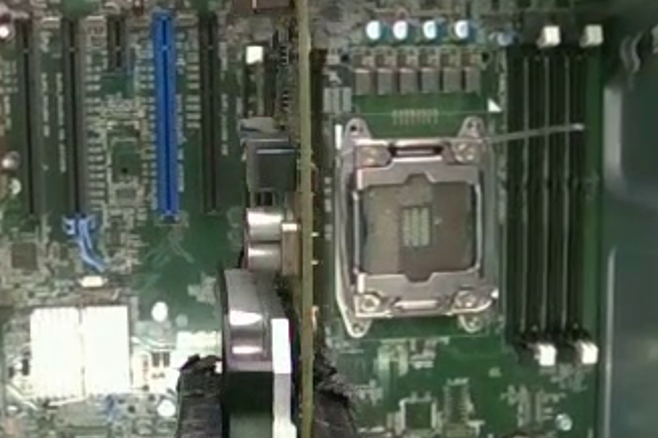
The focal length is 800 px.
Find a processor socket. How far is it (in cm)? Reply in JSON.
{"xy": [414, 212], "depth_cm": 37.2}
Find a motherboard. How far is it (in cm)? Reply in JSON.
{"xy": [95, 83], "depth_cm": 36.2}
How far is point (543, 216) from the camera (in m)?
0.376
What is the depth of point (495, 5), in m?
0.370
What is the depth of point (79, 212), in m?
0.361
